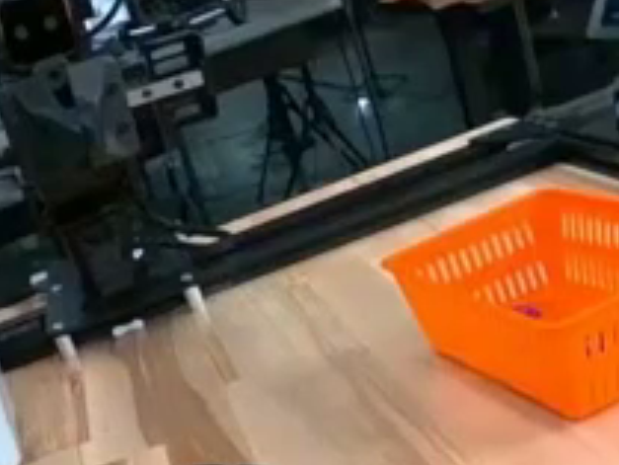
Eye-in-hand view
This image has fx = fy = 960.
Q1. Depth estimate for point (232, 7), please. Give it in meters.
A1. About 1.194 meters

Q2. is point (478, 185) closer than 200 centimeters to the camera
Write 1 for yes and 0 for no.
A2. 1

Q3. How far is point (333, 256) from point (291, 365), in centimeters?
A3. About 18.3 centimeters

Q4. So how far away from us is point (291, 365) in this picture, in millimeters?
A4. About 593 millimeters

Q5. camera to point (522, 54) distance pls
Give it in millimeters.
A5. About 3939 millimeters

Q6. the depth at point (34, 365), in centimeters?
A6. About 72.8 centimeters

